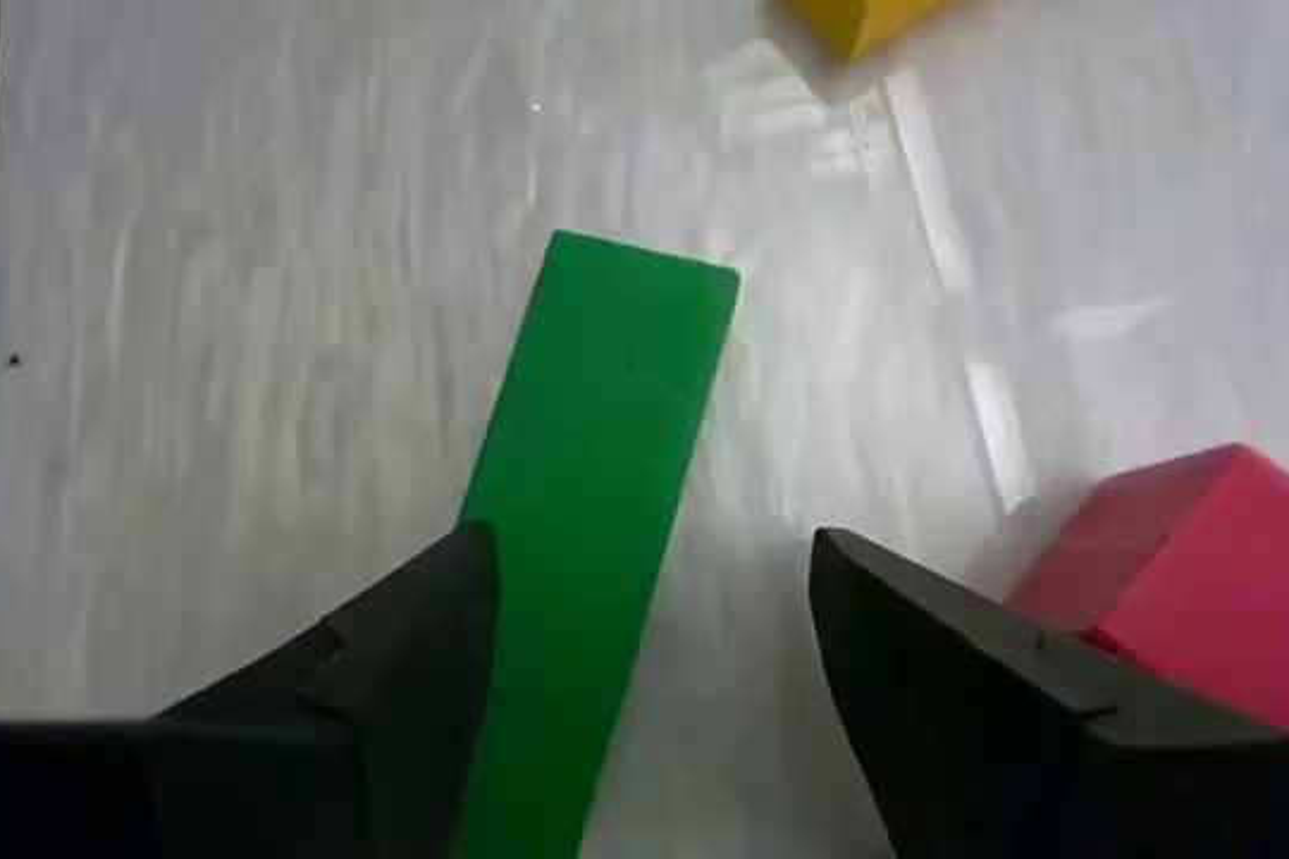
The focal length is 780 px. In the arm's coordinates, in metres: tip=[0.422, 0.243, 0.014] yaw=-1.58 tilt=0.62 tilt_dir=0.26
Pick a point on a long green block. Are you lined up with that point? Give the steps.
Long green block: at (593, 454)
Where the gripper would land, going straight down: (656, 561)
Offset right in the picture: about -0.009 m
Offset up in the picture: about 0.015 m
Picture right, in the arm's axes = (cos(yaw), sin(yaw)) = (cos(-1.58), sin(-1.58)) = (-0.009, -1.000)
Picture up, in the arm's axes = (-sin(yaw), cos(yaw)) = (1.000, -0.009)
Move = offset right * picture right + offset up * picture up = -0.009 * (-0.009, -1.000) + 0.015 * (1.000, -0.009) = (0.015, 0.009) m
Goal = tip + move = (0.422, 0.243) + (0.015, 0.009) = (0.437, 0.252) m
Distance to move = sqrt(0.015^2 + 0.009^2) = 0.017 m
Lined up (within 0.02 m)? 0.017 < 0.02, so yes
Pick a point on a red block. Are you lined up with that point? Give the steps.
Red block: at (1180, 573)
Where the gripper would land, going straight down: (656, 561)
Offset right in the picture: about 0.059 m
Offset up in the picture: about -0.003 m
Picture right, in the arm's axes = (cos(yaw), sin(yaw)) = (cos(-1.58), sin(-1.58)) = (-0.009, -1.000)
Picture up, in the arm's axes = (-sin(yaw), cos(yaw)) = (1.000, -0.009)
Move = offset right * picture right + offset up * picture up = 0.059 * (-0.009, -1.000) + (-0.003) * (1.000, -0.009) = (-0.004, -0.059) m
Goal = tip + move = (0.422, 0.243) + (-0.004, -0.059) = (0.418, 0.184) m
Distance to move = sqrt((-0.004)^2 + (-0.059)^2) = 0.059 m
Lined up (within 0.02 m)? 0.059 >= 0.02, so no
